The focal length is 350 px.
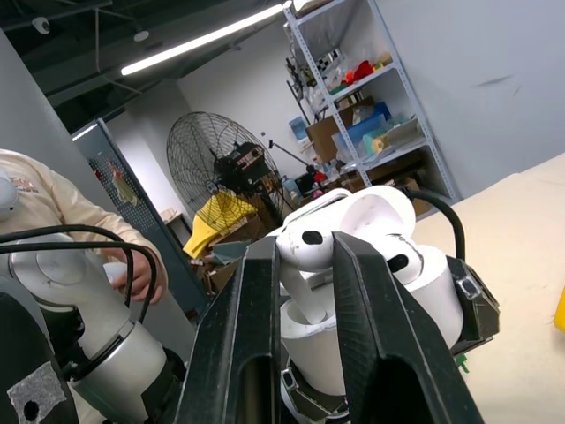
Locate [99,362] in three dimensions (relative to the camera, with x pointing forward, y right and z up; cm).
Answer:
(24.5, -12.8, -10.7)

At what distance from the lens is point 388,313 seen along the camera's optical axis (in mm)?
65

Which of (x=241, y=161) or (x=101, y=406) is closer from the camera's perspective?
(x=101, y=406)

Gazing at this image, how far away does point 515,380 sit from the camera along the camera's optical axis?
29.8 cm

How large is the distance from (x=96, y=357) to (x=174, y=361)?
0.077 meters

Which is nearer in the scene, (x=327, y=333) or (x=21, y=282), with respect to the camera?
(x=327, y=333)

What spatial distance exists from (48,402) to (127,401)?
101 mm

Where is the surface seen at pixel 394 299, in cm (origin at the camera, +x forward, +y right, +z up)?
(6.8, 2.3, -1.7)

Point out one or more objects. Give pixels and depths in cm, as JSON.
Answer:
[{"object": "earbud", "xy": [307, 255], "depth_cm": 9.7}]

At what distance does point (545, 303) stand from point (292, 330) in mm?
373

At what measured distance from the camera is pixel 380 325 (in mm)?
63

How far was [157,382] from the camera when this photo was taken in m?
0.270

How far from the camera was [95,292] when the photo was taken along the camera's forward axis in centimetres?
25.5

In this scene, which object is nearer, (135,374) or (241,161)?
(135,374)

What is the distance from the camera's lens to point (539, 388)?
28.2 cm

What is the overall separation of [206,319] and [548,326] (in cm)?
39.1

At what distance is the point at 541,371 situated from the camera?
0.293m

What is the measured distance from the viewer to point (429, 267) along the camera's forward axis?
11.4 cm
